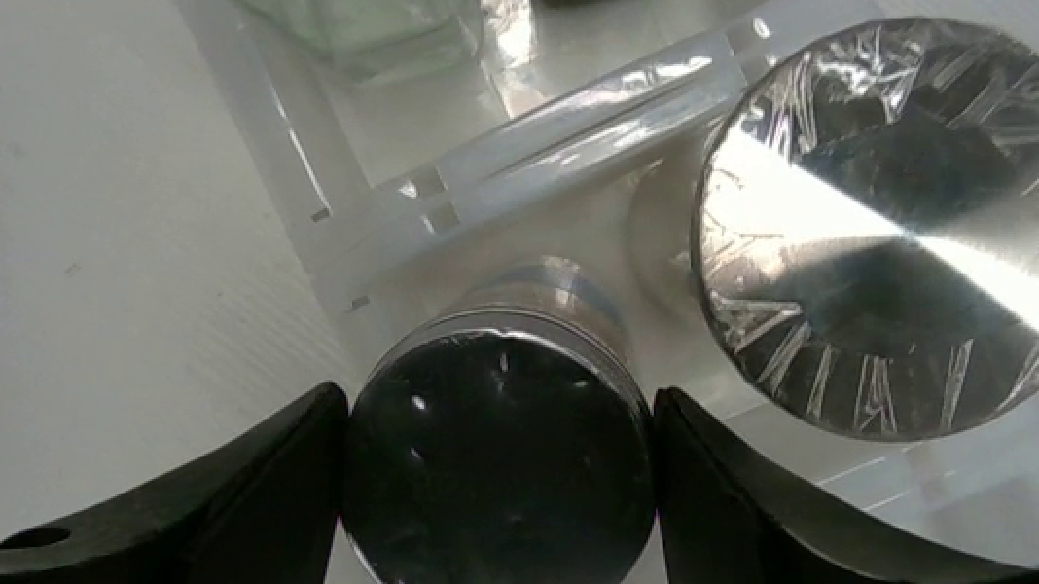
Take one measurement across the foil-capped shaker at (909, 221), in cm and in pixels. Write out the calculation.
Actual size ≈ 6.7 cm
Edges: (909, 18), (909, 440)
Apparent size = 440 - 18 = 422 px
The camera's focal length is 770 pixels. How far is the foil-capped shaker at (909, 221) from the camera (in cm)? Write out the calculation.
Distance = focal length · actual size / apparent size = 770 · 6.7 / 422 = 12.2 cm
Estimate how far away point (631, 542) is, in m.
0.128
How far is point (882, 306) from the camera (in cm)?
12.2
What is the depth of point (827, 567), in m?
0.065
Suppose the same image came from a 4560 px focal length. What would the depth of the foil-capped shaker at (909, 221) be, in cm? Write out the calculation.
Distance = focal length · actual size / apparent size = 4560 · 6.7 / 422 = 72.4 cm
